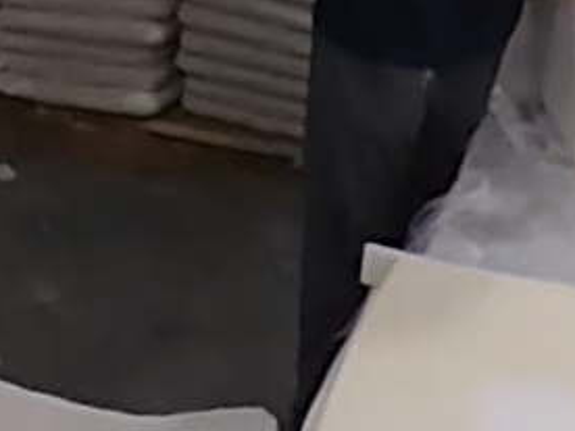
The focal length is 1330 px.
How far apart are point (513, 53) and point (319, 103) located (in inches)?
12.69

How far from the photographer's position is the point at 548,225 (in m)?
1.80

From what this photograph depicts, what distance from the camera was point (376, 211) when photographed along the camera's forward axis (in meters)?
2.12

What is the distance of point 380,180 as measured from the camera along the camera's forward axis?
2.12 metres

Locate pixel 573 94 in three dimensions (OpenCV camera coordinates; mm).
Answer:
(452, -190, 2091)

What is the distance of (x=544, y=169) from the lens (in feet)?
6.59

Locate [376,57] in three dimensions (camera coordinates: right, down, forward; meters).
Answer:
(0.139, -0.248, 2.085)

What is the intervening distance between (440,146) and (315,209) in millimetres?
237

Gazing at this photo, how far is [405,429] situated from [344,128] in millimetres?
936

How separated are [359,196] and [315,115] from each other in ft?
0.53

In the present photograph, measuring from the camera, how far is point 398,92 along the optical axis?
81.66 inches

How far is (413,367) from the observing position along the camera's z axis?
1.35 metres

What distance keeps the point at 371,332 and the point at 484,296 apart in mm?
139

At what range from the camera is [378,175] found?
2114mm

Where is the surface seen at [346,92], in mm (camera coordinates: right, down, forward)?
(95, -196, 2122)

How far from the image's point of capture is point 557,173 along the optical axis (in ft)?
6.50

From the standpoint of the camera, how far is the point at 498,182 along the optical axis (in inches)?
76.14

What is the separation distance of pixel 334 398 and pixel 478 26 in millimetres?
964
